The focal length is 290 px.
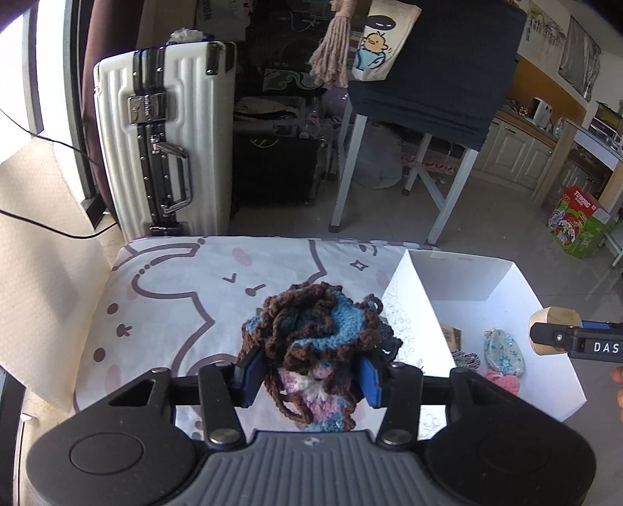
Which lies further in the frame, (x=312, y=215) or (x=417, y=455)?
(x=312, y=215)

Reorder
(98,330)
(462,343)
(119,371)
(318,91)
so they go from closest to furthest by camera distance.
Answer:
(119,371), (98,330), (462,343), (318,91)

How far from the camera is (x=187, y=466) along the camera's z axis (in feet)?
0.157

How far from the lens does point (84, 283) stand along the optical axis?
0.387 meters

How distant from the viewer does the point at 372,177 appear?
1.103 m

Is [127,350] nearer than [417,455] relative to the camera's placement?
No

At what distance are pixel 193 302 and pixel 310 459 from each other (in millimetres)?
423

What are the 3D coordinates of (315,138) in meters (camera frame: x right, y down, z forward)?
(0.015, -0.469, 0.850)

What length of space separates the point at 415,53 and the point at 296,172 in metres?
0.507

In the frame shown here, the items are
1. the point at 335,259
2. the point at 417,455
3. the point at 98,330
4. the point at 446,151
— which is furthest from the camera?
the point at 446,151

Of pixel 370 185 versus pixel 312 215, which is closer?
pixel 312 215

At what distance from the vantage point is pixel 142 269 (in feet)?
1.511

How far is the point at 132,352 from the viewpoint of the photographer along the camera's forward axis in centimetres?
35.8

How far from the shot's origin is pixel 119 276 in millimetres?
447

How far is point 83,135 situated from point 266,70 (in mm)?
854

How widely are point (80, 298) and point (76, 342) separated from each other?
2.98 inches

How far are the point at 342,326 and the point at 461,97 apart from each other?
717 mm

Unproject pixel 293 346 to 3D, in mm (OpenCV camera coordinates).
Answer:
(-8, 28, 129)

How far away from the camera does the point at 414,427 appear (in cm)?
6.2

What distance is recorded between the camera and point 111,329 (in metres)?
0.374

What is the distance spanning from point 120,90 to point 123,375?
443mm

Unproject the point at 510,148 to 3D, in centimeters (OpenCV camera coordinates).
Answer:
(128.4, -87.4, 138.2)

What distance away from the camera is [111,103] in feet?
1.067
